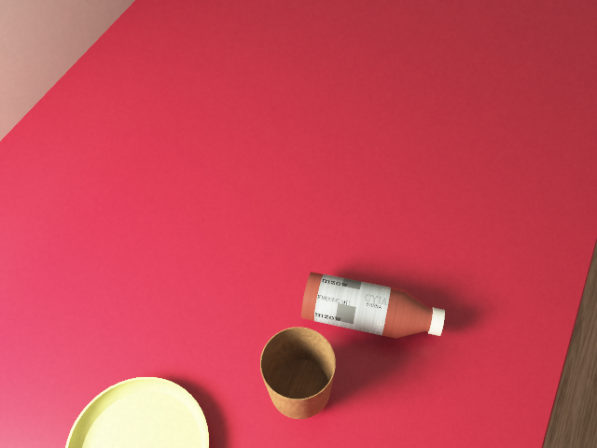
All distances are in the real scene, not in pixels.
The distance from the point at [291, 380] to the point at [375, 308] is 5 inches.
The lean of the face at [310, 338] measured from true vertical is 2°.
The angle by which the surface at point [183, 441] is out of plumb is 90°.
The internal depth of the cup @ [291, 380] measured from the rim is 3 inches.
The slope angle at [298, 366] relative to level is 0°.
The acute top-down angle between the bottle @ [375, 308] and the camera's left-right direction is 14°.
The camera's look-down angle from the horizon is 58°.
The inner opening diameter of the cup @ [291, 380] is 3 inches.
